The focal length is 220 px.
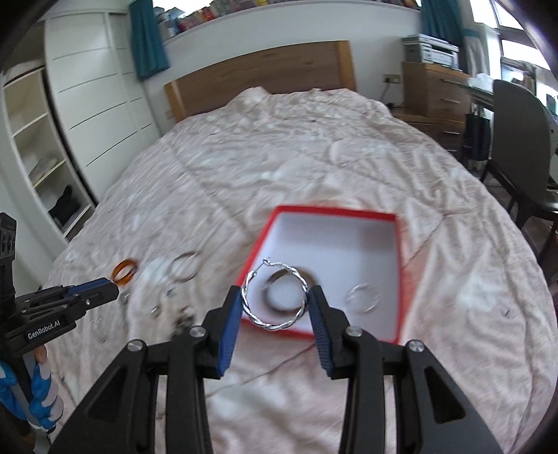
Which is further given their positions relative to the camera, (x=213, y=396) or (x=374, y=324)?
(x=374, y=324)

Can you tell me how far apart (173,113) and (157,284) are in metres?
1.830

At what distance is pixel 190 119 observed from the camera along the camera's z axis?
4.451 feet

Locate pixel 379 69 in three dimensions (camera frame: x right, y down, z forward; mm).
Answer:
(843, -1349, 1196)

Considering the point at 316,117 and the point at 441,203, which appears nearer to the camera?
the point at 441,203

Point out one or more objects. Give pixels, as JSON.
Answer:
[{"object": "twisted silver hoop", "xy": [276, 297]}]

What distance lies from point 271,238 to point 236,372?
21.3 cm

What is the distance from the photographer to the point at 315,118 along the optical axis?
86.9 cm

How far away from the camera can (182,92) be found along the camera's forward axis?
4.674ft

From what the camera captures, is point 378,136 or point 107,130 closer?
point 378,136

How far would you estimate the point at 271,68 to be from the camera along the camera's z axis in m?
1.278

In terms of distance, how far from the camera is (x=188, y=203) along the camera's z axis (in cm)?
52.1

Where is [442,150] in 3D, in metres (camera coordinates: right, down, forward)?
(0.495, -0.252, 0.454)

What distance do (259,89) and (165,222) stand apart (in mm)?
1210

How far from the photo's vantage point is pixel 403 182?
403 mm

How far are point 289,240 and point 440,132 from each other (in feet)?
5.377

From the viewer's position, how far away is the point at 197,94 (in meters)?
1.439

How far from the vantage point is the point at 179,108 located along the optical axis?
1.514m
